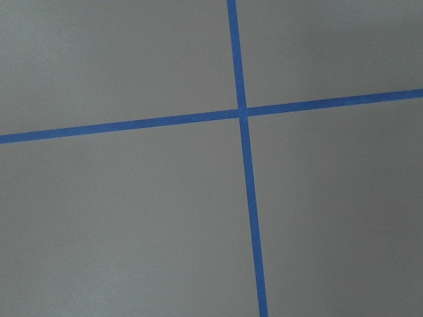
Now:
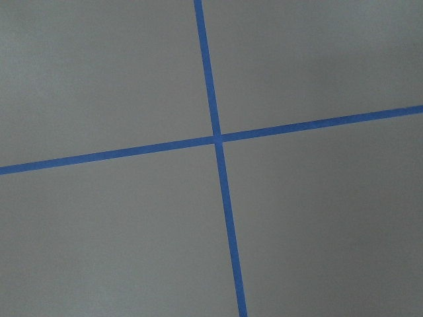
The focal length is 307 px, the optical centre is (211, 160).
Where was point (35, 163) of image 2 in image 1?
[42, 132]
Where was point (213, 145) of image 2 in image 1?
[237, 119]
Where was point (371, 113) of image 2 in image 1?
[412, 91]
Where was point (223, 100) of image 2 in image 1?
[250, 69]
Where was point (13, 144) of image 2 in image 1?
[19, 111]
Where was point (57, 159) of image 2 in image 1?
[67, 128]
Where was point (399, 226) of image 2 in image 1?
out of view
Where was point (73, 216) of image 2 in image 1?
[83, 191]
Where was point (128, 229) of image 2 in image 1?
[142, 207]
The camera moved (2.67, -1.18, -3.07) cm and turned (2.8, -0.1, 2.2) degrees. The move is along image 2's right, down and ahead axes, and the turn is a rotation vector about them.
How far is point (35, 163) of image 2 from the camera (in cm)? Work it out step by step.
Same point in image 1: (42, 132)
Lens distortion: small
Corrected for the turn = (42, 132) rotated by (-2.8, 0.1, -2.2) degrees = (42, 154)
Parallax in y = 154 - 163 = -9 px, too small to triangulate
Estimated depth ~ 39.0 cm
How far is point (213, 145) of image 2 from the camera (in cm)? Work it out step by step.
Same point in image 1: (237, 119)
Lens distortion: small
Corrected for the turn = (237, 119) rotated by (-2.8, 0.1, -2.2) degrees = (236, 133)
Parallax in x = 236 - 213 = 23 px
Pixels from centre = 236 - 211 = 25 px
Depth = (focal length * move right - pixels from centre * move ahead) / parallax = (307 * 2.67 - 25 * (-3.07)) / 23 = (819.69 - (-76.75)) / 23 = 896.44 / 23 = 39.0 cm
